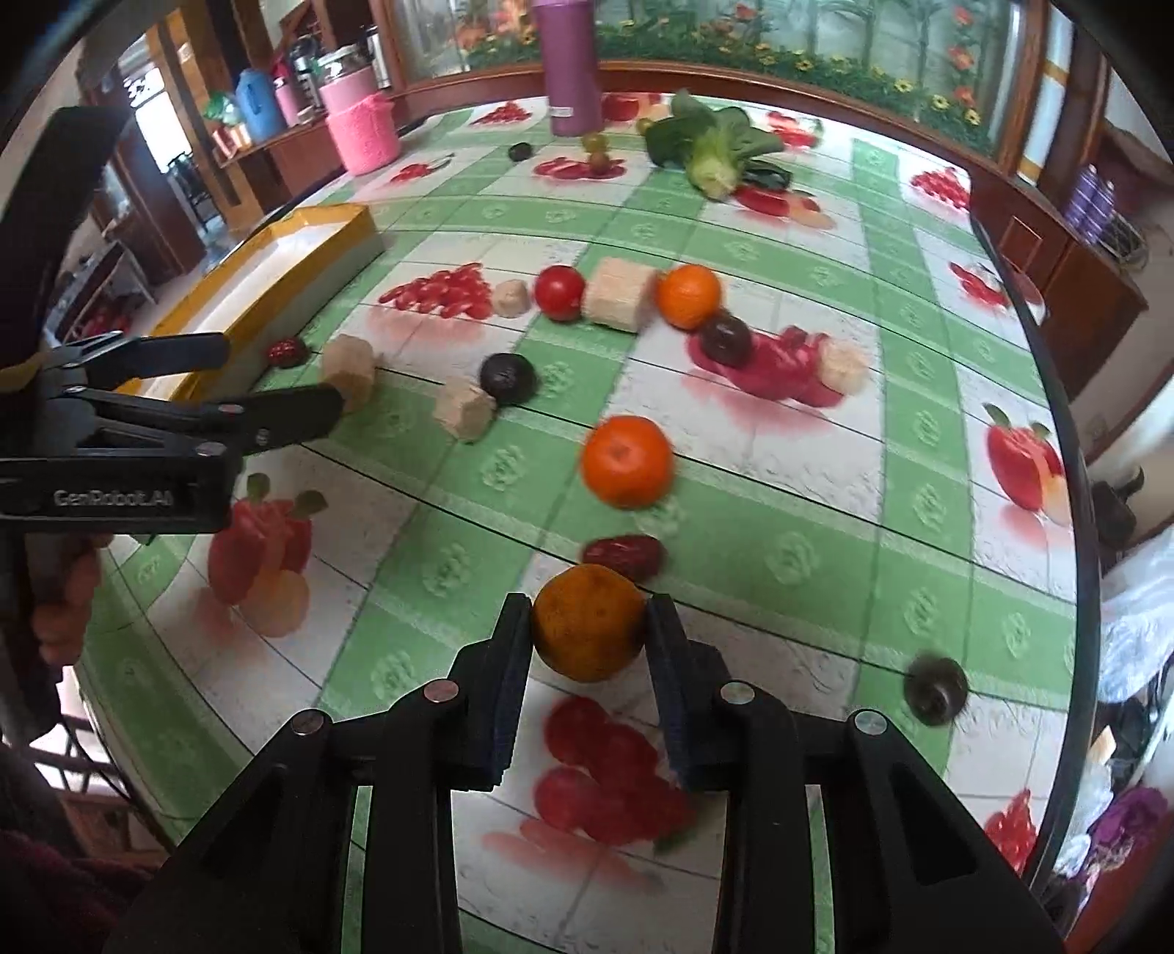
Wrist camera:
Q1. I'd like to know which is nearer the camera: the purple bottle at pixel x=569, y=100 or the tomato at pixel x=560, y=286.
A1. The tomato, it seems.

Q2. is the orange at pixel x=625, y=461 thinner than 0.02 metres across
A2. No.

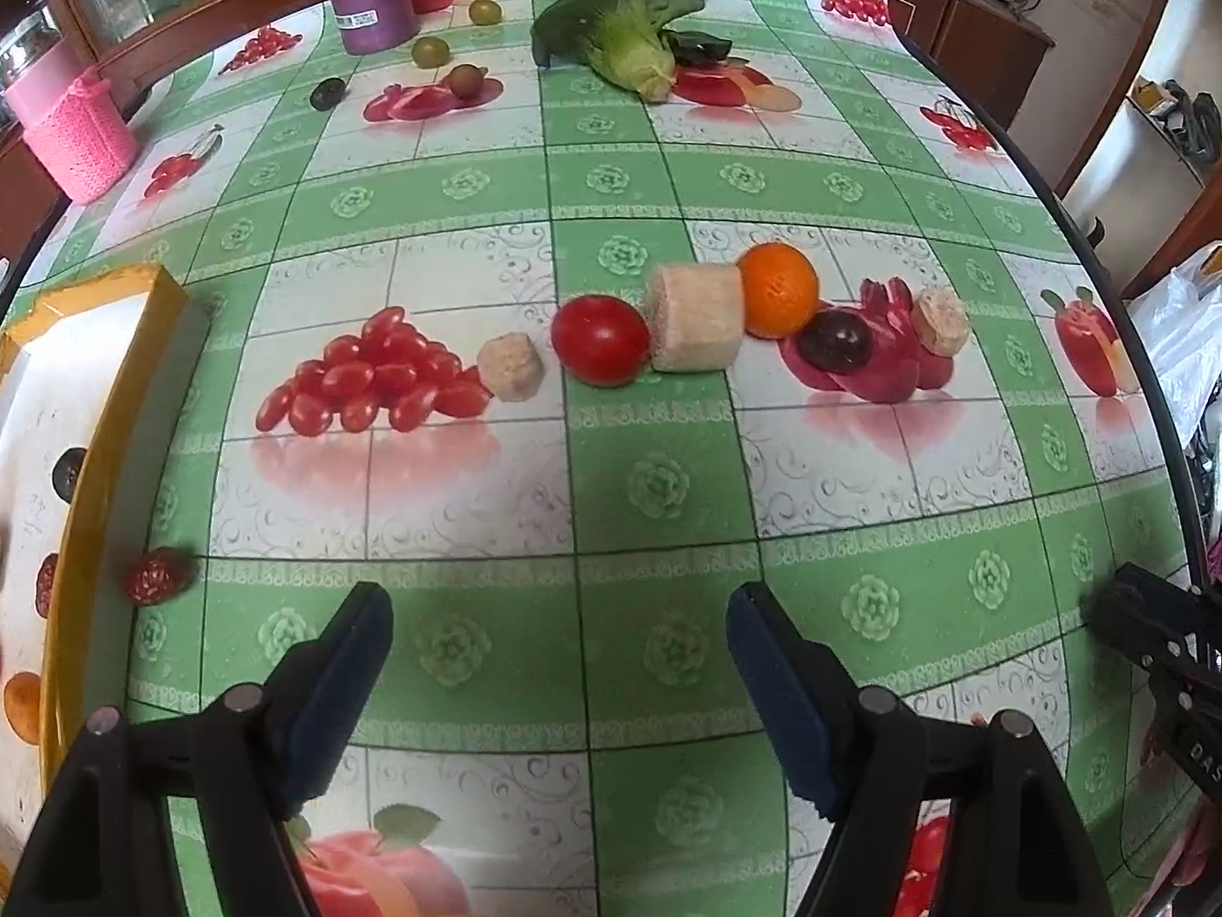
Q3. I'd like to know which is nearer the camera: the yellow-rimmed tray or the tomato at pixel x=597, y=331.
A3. The tomato, it seems.

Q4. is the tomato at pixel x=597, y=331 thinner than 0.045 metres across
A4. Yes.

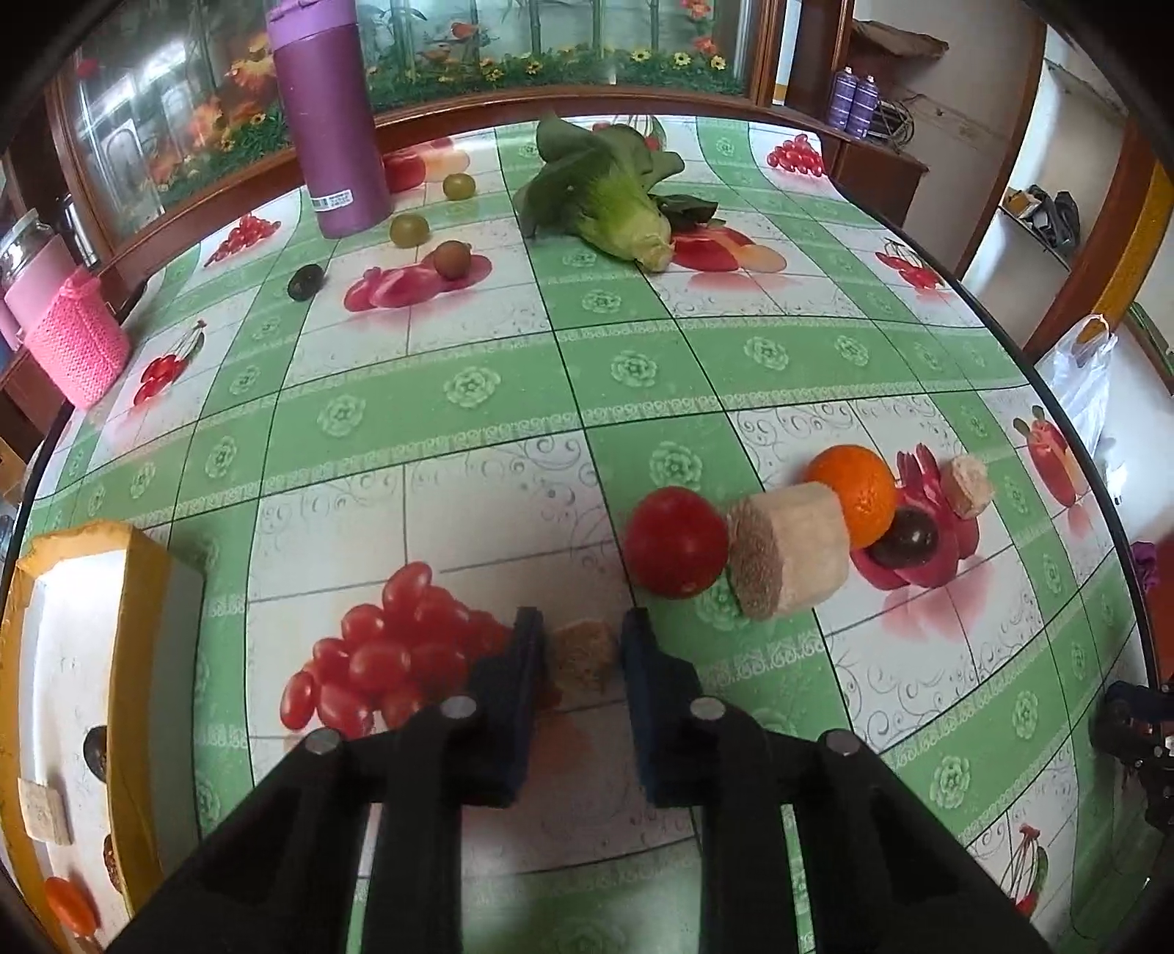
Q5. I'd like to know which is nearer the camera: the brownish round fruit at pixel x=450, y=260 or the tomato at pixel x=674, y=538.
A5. The tomato, it seems.

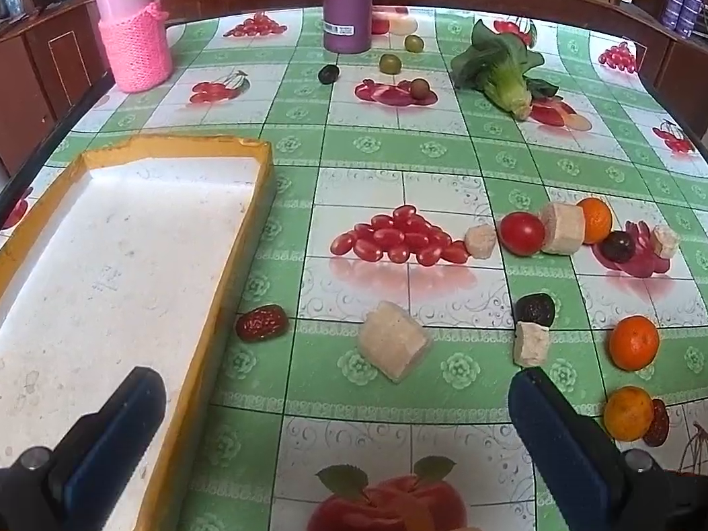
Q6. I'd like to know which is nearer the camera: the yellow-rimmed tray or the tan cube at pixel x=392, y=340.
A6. The tan cube, it seems.

